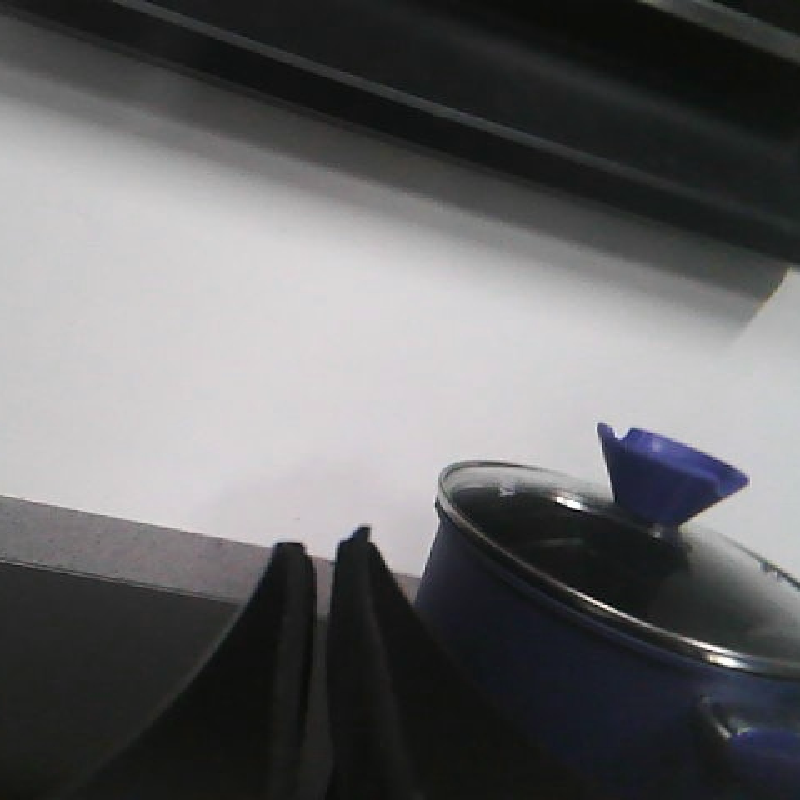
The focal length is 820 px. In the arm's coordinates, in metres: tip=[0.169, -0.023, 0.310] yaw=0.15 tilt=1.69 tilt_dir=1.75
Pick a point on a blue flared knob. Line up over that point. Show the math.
Blue flared knob: at (670, 475)
Spot straight below the gripper: below the image
Error right in the image ≈ 0.146 m
Error up in the image ≈ 0.192 m
Image right, in the arm's axes = (cos(yaw), sin(yaw)) = (cos(0.15), sin(0.15)) = (0.989, 0.149)
Image up, in the arm's axes = (-sin(yaw), cos(yaw)) = (-0.149, 0.989)
Move = error right · image right + error up · image up = 0.146 · (0.989, 0.149) + 0.192 · (-0.149, 0.989) = (0.116, 0.212) m
Target = tip + move = (0.169, -0.023) + (0.116, 0.212) = (0.285, 0.189) m
Length of the move = √(0.116² + 0.212²) = 0.242 m
Lined up before moving (within 0.02 m)? 0.242 ≥ 0.02, so no
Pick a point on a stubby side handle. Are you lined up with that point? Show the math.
Stubby side handle: at (785, 769)
Spot straight below the gripper: below the image
Error right in the image ≈ 0.164 m
Error up in the image ≈ 0.103 m
Image right, in the arm's axes = (cos(yaw), sin(yaw)) = (cos(0.15), sin(0.15)) = (0.989, 0.149)
Image up, in the arm's axes = (-sin(yaw), cos(yaw)) = (-0.149, 0.989)
Move = error right · image right + error up · image up = 0.164 · (0.989, 0.149) + 0.103 · (-0.149, 0.989) = (0.147, 0.126) m
Target = tip + move = (0.169, -0.023) + (0.147, 0.126) = (0.316, 0.103) m
Length of the move = √(0.147² + 0.126²) = 0.194 m
Lined up (within 0.02 m)? 0.194 ≥ 0.02, so no
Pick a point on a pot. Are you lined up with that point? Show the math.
Pot: at (594, 667)
Spot straight below the gripper: below the image
Error right in the image ≈ 0.118 m
Error up in the image ≈ 0.139 m
Image right, in the arm's axes = (cos(yaw), sin(yaw)) = (cos(0.15), sin(0.15)) = (0.989, 0.149)
Image up, in the arm's axes = (-sin(yaw), cos(yaw)) = (-0.149, 0.989)
Move = error right · image right + error up · image up = 0.118 · (0.989, 0.149) + 0.139 · (-0.149, 0.989) = (0.096, 0.155) m
Target = tip + move = (0.169, -0.023) + (0.096, 0.155) = (0.265, 0.132) m
Length of the move = √(0.096² + 0.155²) = 0.182 m
Lined up (within 0.02 m)? 0.182 ≥ 0.02, so no
